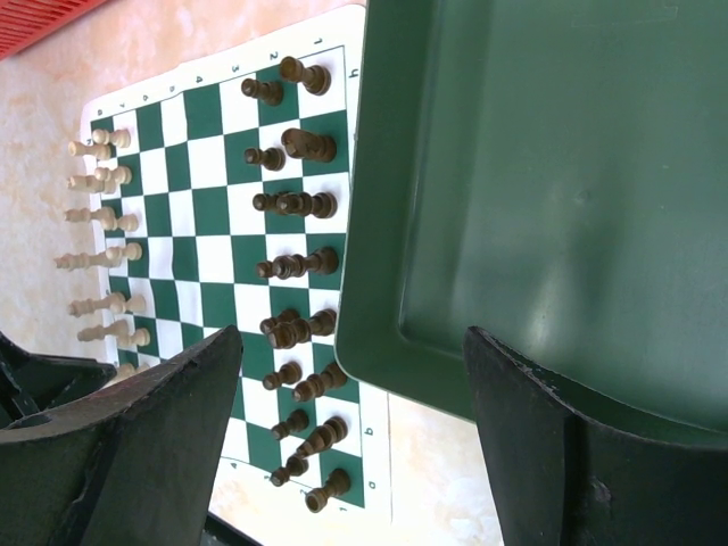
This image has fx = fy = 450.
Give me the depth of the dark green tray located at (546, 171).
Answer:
I'd say 8.4 inches.
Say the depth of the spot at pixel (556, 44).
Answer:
About 8.0 inches.
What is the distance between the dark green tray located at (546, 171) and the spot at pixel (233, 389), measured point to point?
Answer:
Around 6.7 inches.
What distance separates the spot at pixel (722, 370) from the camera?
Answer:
Estimated at 7.2 inches.
